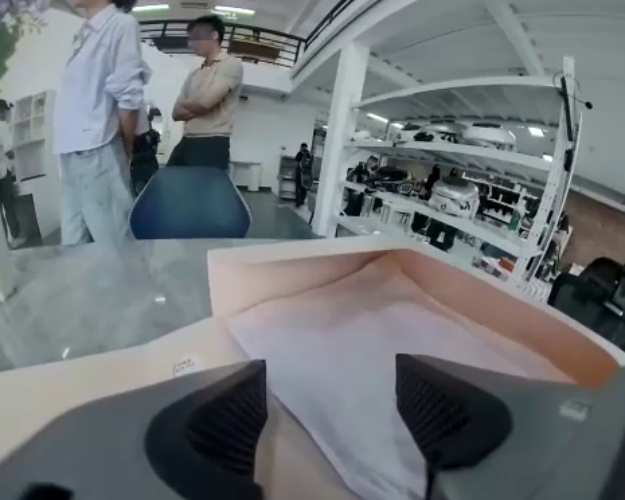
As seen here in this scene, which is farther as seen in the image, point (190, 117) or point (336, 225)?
point (336, 225)

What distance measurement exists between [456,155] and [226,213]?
4.483 ft

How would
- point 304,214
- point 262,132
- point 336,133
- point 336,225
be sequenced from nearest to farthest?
1. point 336,133
2. point 336,225
3. point 304,214
4. point 262,132

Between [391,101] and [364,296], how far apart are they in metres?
1.97

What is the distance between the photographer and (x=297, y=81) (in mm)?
3310

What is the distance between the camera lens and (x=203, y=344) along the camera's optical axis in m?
0.13

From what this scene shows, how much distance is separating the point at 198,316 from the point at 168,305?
0.03 meters

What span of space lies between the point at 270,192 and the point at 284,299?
5.36 metres

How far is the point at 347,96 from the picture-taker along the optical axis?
75.95 inches

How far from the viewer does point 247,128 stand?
14.422ft

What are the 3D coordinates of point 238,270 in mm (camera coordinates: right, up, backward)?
(-52, -14, -139)

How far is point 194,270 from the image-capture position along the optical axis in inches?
8.51

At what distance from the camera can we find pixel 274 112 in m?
4.44

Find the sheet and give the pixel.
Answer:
(354, 344)

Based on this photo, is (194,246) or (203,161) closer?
(194,246)

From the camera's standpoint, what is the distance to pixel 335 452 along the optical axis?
0.07m

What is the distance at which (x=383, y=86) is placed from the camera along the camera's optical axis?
9.478 feet

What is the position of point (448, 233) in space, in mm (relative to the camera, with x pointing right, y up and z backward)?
(2011, 274, -2661)
